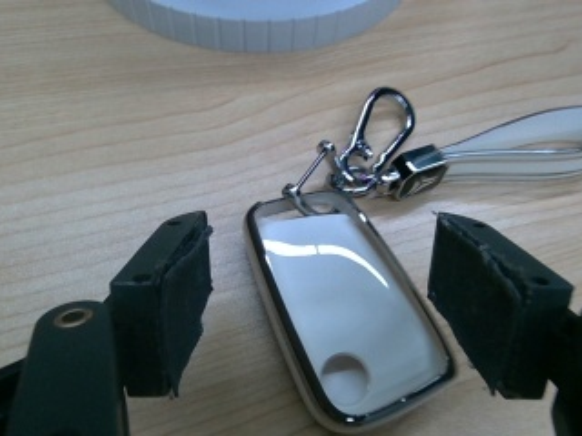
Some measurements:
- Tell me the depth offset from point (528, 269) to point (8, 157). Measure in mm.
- Just about 66 mm.
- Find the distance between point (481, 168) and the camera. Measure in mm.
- About 148 mm from the camera.
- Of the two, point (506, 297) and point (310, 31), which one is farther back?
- Point (310, 31), by depth.
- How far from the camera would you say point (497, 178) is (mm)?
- Roughly 149 mm.
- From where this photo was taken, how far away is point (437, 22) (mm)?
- Around 188 mm.
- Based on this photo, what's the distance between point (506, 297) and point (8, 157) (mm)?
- Roughly 158 mm.
